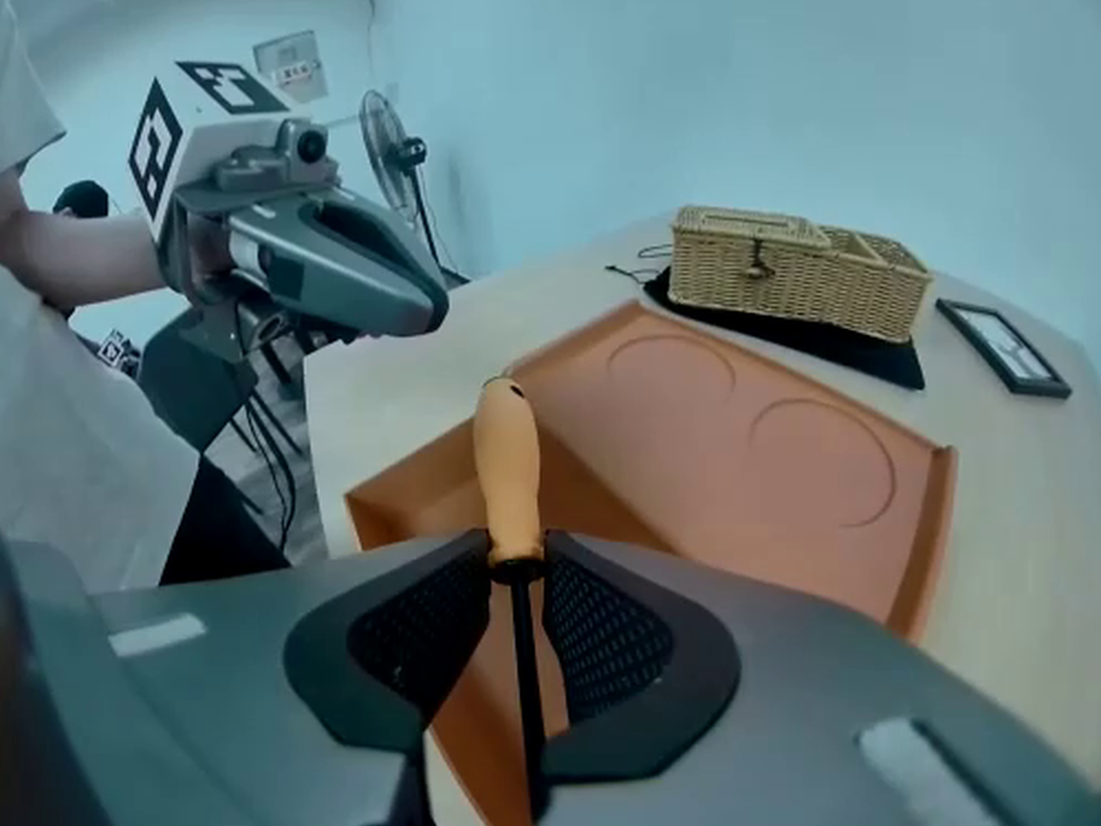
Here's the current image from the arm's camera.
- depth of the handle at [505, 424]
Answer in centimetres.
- ~13.4 cm
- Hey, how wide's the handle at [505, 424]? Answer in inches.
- ~0.9 in
